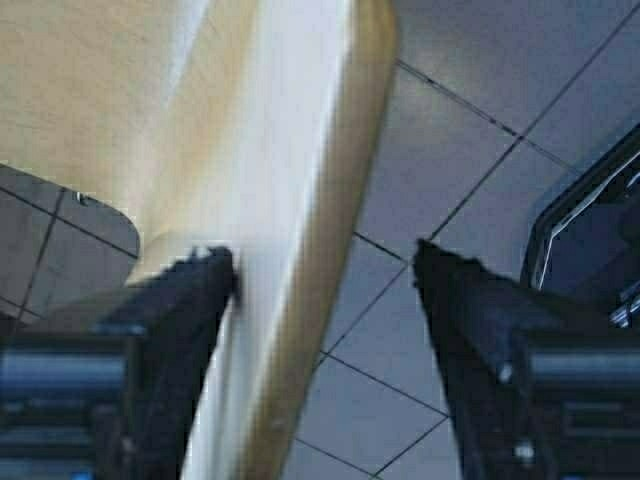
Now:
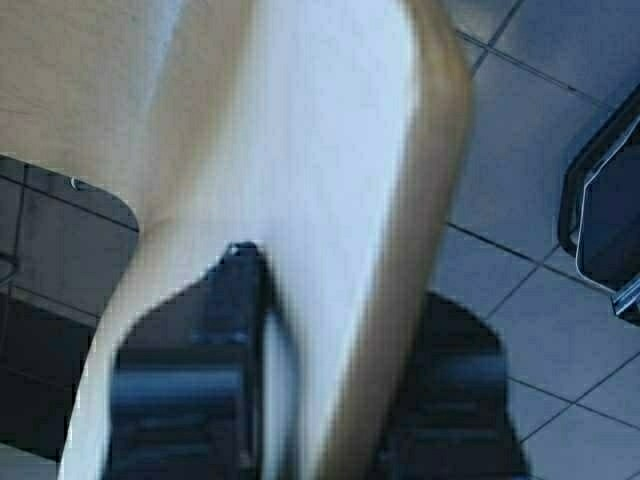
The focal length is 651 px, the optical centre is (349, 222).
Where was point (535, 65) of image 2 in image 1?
[509, 121]
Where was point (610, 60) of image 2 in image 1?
[579, 121]
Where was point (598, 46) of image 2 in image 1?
[568, 107]
